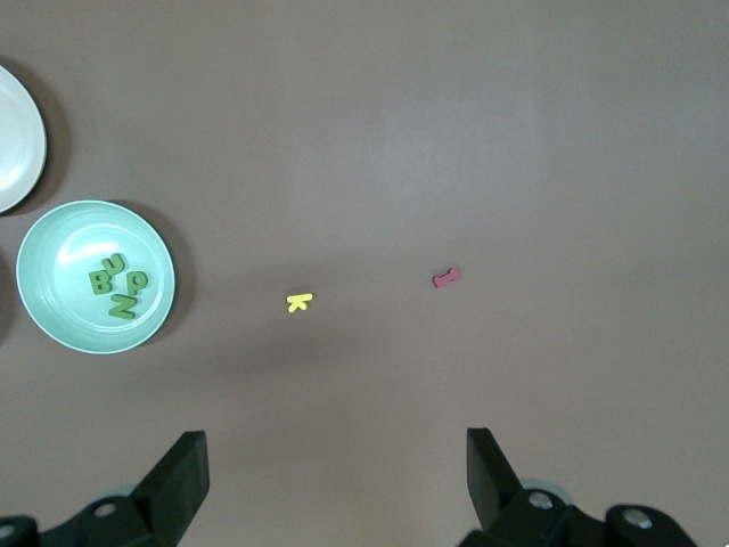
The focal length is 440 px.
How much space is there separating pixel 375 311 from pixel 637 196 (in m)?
0.384

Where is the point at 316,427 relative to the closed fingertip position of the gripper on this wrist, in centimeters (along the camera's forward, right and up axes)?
(46.0, -6.1, -15.6)

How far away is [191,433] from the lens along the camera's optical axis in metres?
0.143

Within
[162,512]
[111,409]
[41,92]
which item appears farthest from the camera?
[111,409]

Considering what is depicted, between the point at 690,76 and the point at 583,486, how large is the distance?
58.3 centimetres

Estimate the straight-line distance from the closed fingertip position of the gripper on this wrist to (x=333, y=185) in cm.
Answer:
44.6

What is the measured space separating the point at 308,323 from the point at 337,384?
0.097 metres

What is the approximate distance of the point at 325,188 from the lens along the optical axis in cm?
57.3

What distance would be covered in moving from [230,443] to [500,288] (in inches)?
17.19

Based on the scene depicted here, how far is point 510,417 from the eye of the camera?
24.78 inches

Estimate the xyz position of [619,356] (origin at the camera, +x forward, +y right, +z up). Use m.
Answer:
(0.620, 0.357, -0.114)

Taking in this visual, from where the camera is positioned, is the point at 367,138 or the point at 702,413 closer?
the point at 367,138

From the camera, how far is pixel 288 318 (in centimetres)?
59.8

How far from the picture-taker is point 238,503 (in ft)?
2.093

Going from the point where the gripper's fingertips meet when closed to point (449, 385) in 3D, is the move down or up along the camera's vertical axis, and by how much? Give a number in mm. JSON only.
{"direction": "down", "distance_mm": 95}

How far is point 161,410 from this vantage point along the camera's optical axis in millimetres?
613

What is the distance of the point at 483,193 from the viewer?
57.9cm

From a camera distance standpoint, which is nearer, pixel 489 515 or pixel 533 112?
pixel 489 515

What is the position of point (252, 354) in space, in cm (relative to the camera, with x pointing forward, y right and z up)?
(60.5, -15.7, -10.9)

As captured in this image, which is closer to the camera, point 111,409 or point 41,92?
point 41,92

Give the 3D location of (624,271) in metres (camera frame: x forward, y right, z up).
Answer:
(0.601, 0.354, 0.005)

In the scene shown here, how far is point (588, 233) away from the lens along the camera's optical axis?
59.1 centimetres

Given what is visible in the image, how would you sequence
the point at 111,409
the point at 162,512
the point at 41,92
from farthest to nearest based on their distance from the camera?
the point at 111,409, the point at 41,92, the point at 162,512

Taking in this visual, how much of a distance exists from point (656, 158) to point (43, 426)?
91.4cm

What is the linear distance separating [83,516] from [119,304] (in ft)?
1.796

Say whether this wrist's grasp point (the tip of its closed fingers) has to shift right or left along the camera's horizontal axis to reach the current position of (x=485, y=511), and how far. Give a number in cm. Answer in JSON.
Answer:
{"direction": "right", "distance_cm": 4.5}

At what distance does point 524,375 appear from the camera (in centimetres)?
62.0
